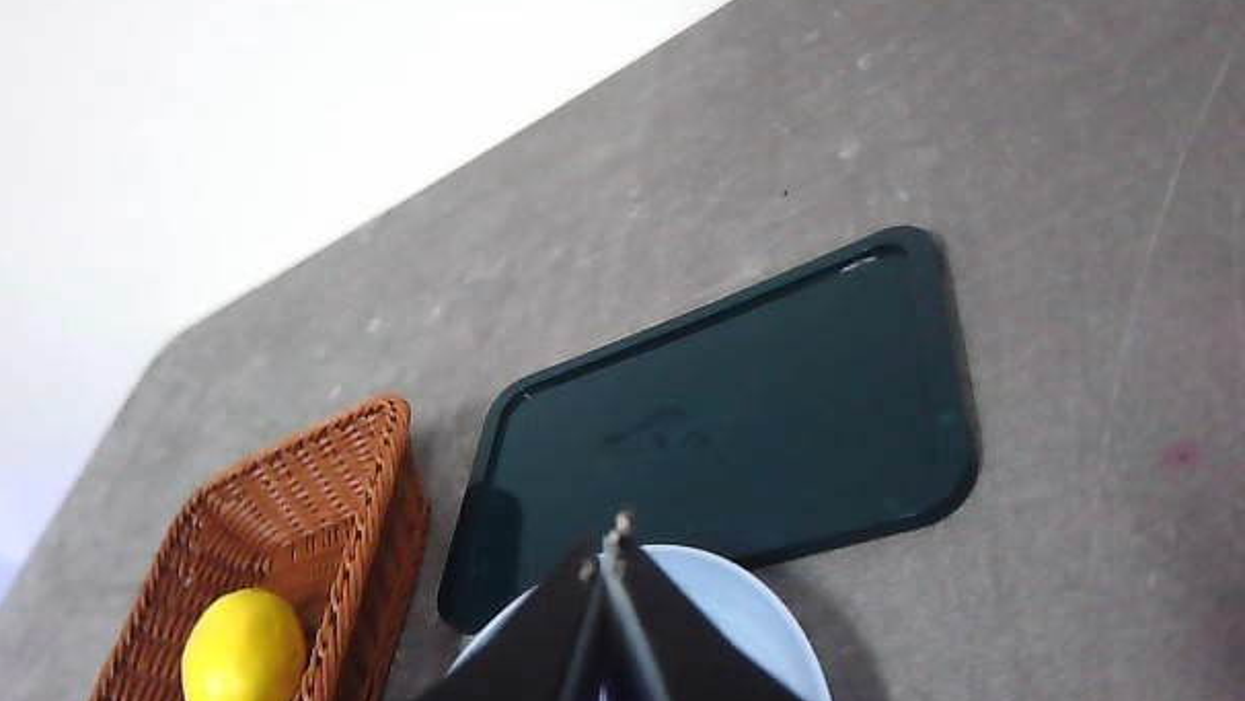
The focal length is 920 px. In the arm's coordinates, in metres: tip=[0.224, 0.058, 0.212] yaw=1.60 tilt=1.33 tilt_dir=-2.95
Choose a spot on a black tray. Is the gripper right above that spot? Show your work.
Black tray: pixel (730, 424)
Going straight down, the gripper lands: below the image
Error right in the image: about -0.047 m
Error up in the image: about 0.245 m
Image right, in the arm's axes = (cos(yaw), sin(yaw)) = (cos(1.60), sin(1.60)) = (-0.029, 1.000)
Image up, in the arm's axes = (-sin(yaw), cos(yaw)) = (-1.000, -0.029)
Move = error right * image right + error up * image up = -0.047 * (-0.029, 1.000) + 0.245 * (-1.000, -0.029) = (-0.244, -0.054) m
Target = tip + move = (0.224, 0.058) + (-0.244, -0.054) = (-0.020, 0.004) m
Length of the move = sqrt((-0.244)^2 + (-0.054)^2) = 0.250 m
Lined up (within 0.02 m)? 0.250 >= 0.02, so no
